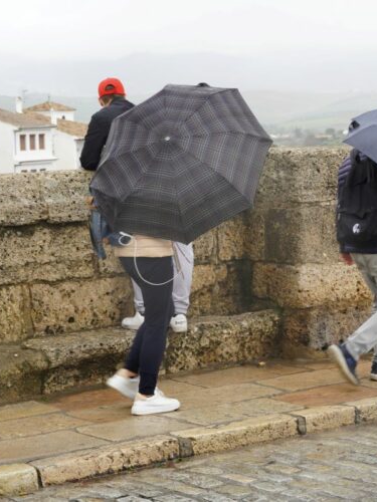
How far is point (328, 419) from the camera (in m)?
6.043
